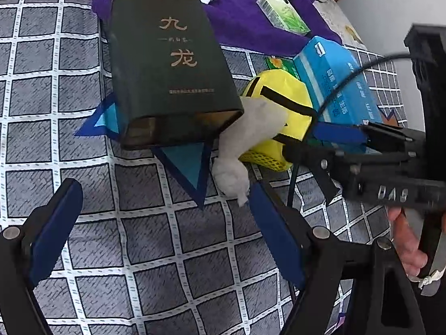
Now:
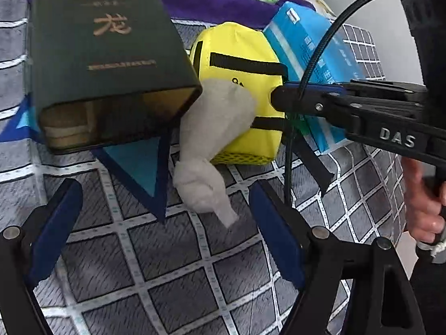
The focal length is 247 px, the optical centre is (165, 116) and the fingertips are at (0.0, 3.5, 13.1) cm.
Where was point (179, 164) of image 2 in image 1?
[217, 161]
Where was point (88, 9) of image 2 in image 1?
[163, 43]
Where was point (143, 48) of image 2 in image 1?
[205, 79]
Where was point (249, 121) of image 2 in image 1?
[272, 133]
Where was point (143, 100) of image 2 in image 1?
[197, 115]
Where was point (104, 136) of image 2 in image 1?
[162, 139]
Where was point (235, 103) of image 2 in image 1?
[262, 117]
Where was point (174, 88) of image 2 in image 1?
[225, 110]
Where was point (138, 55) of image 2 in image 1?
[202, 84]
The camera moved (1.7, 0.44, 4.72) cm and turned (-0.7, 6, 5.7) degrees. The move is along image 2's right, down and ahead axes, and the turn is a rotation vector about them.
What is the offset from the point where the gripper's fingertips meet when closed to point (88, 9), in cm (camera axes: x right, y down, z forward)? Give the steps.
Match in image 1: (163, 43)
Lens distortion: too large to triangulate
Depth ~ 11.5 cm
Right of the camera ~ -4.0 cm
Down from the camera ~ -5.5 cm
Offset = (right, down, depth) - fingertips = (-4.0, -5.5, 11.5) - (0.0, 3.5, 13.1) = (-4.0, -9.0, -1.6) cm
If I closed now, would that point be between the fingertips? no
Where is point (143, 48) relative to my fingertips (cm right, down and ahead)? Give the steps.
Match in image 1: (205, 79)
Lens distortion: small
With the camera's turn undone = (205, 79) rotated by (0.7, -6, -5.7) degrees = (175, 74)
Shift in x = 175 - 143 = 32 px
Pixels from centre = 175 - 165 = 10 px
Depth = (focal length * move right - pixels from centre * move ahead) / shift = (247 * 1.7 - 10 * 4.72) / 32 = (419.9 - 47.2) / 32 = 372.7 / 32 = 11.6 cm
Right of the camera = (x - centre x) * depth / focal length = (143 - 165) * 11.6 / 247 = -1.0 cm
Down from the camera = (y - centre y) * depth / focal length = (48 - 116) * 11.6 / 247 = -3.2 cm
Offset = (right, down, depth) - fingertips = (-1.0, -3.2, 11.6) - (0.0, 3.5, 13.1) = (-1.0, -6.7, -1.5) cm
If I closed now, would that point be between the fingertips? no
